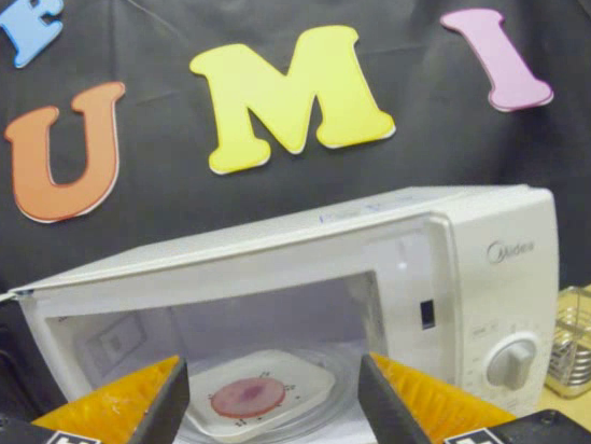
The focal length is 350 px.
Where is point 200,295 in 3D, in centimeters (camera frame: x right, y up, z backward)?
(-6.3, -5.7, -22.2)

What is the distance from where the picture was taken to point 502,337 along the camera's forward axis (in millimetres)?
187

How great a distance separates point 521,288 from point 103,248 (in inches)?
23.90

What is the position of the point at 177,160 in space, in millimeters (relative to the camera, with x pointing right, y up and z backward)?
(-205, 124, -572)

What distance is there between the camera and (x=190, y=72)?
581mm

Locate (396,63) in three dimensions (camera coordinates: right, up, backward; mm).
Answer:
(197, 336, -569)

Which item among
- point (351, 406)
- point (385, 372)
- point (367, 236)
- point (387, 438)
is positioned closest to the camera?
point (387, 438)

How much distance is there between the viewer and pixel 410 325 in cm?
22.2

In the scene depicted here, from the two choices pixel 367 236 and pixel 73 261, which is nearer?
pixel 367 236

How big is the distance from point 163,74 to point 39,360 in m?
0.58

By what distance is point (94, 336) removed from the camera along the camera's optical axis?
1.042ft

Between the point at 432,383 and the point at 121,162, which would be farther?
the point at 121,162

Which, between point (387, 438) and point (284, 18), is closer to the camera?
point (387, 438)

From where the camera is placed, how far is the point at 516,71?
532 millimetres

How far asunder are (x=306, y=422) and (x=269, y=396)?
0.07 meters

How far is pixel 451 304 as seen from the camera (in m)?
0.19

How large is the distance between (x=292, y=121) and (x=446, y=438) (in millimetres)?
574

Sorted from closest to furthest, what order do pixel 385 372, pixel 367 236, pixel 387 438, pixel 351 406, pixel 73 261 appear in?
pixel 387 438
pixel 385 372
pixel 367 236
pixel 351 406
pixel 73 261

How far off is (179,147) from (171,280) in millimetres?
418

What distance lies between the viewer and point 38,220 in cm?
52.0

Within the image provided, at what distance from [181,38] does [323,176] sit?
431 millimetres

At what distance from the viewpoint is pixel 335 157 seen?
580 mm

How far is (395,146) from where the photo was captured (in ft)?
1.87
